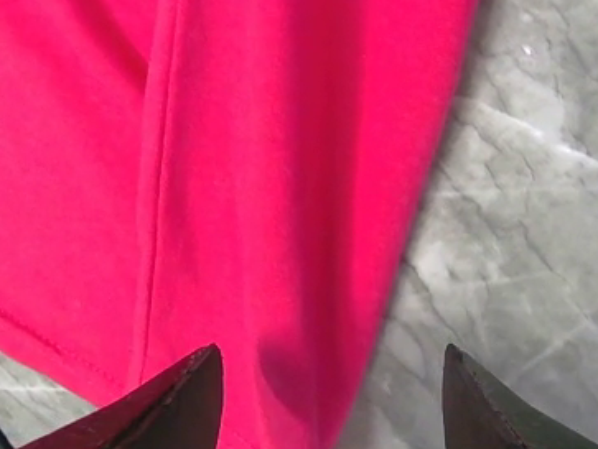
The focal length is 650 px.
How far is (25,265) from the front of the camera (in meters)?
0.23

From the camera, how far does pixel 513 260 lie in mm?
141

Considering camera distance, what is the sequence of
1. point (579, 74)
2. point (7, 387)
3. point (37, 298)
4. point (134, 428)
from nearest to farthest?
point (134, 428) < point (579, 74) < point (37, 298) < point (7, 387)

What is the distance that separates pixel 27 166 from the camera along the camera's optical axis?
20.8cm

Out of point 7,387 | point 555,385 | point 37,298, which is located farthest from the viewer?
point 7,387

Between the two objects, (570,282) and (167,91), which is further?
(167,91)

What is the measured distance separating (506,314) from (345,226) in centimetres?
4.3

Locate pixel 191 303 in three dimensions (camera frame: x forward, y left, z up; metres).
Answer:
(0.189, 0.031, -0.023)

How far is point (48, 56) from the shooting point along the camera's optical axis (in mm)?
188

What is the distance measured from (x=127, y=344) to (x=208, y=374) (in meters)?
0.09

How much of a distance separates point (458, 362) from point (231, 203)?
73 mm

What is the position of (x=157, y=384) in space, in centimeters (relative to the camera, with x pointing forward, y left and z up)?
(11.7, 2.6, -2.9)

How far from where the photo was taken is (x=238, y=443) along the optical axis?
0.19 meters

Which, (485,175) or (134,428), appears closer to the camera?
(134,428)

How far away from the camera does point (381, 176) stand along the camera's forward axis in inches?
5.84

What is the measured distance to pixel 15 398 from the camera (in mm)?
257

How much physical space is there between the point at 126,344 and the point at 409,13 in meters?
0.14

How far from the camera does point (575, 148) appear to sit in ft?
0.42

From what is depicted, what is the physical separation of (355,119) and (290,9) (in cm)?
2.7

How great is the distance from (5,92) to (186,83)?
68 mm

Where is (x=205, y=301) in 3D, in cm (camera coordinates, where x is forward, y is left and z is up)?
(18.6, 2.6, -2.2)

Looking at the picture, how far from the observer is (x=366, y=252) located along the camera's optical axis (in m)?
0.16

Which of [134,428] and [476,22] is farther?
[476,22]
